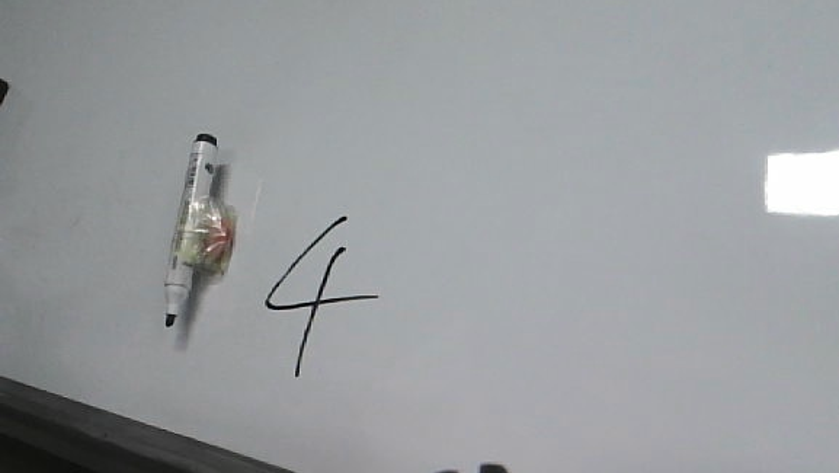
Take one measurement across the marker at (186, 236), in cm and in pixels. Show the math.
Actual size ≈ 12.9 cm
Endpoints: (169, 327), (206, 134)
Size in pixels = √((206 - 169)² + (327 - 134)²) = 197 px
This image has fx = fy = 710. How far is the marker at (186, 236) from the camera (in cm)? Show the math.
Distance = focal length × actual size / size in pixels = 710 × 12.9 / 197 = 46.5 cm
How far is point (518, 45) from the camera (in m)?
0.392
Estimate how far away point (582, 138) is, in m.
0.354
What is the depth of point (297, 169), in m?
0.451
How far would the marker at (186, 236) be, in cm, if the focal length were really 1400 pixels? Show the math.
Distance = focal length × actual size / size in pixels = 1400 × 12.9 / 197 = 91.7 cm
